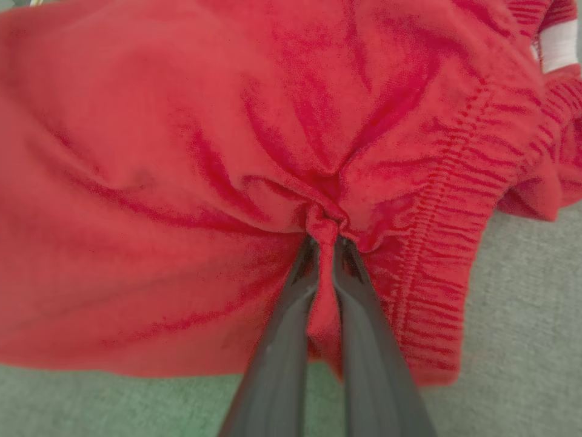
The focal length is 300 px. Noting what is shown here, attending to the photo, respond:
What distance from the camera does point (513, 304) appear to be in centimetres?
7.2

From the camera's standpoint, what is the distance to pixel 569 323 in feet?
0.226

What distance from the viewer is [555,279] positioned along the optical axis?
0.239 feet

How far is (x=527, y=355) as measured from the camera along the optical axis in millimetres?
68

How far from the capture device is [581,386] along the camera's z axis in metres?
0.064

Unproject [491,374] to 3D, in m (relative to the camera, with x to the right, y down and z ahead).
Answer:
(0.049, 0.039, 0.068)

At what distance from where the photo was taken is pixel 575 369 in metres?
0.066

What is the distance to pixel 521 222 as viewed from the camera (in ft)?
0.261

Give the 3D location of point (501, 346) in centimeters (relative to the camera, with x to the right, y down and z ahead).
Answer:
(5.3, 3.2, 6.9)

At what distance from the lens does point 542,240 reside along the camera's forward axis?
77 mm

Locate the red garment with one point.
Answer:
(177, 151)
